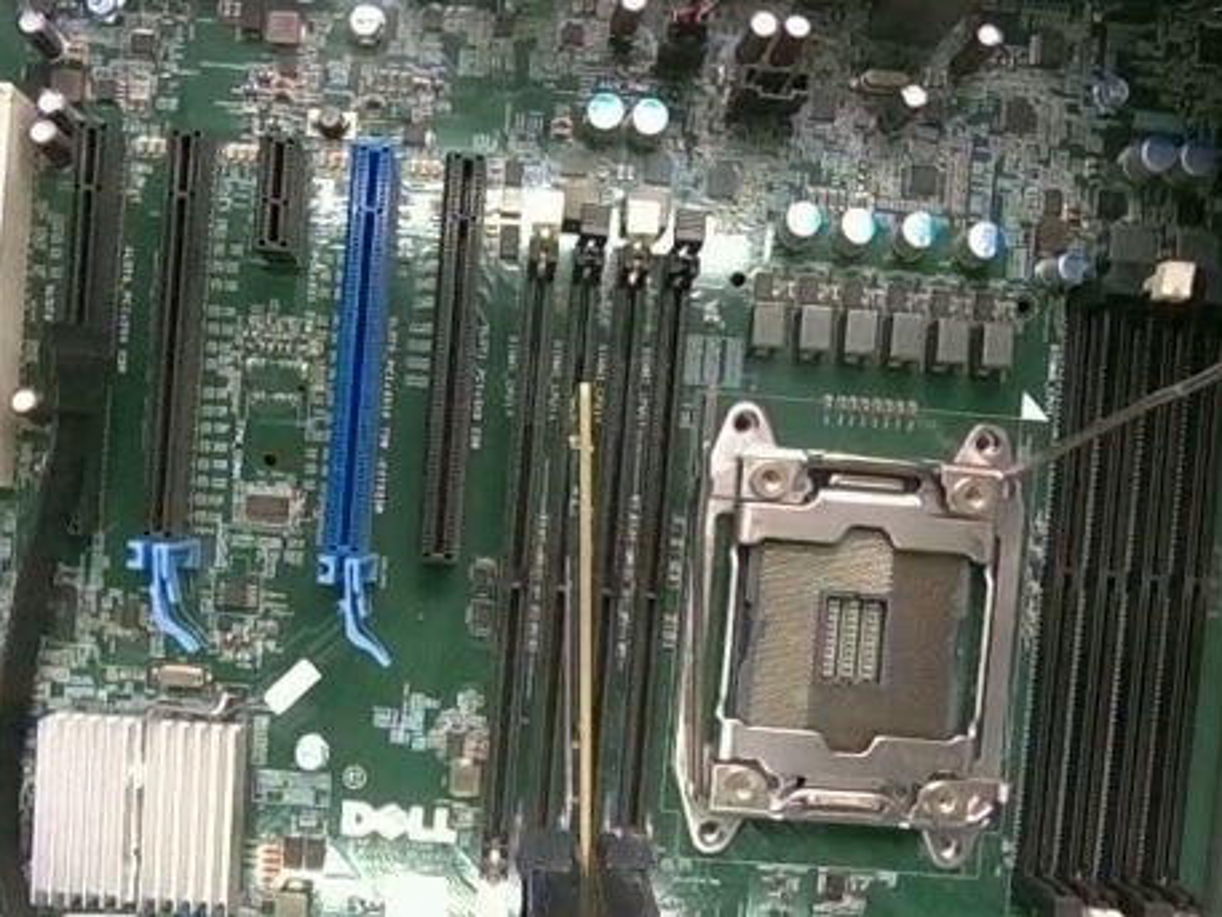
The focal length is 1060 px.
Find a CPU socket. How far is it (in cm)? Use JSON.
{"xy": [859, 581], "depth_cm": 24.0}
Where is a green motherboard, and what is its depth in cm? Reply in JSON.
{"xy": [389, 800], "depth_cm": 24.2}
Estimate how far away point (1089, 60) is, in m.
0.24
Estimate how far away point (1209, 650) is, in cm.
24.6
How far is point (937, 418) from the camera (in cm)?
24.2
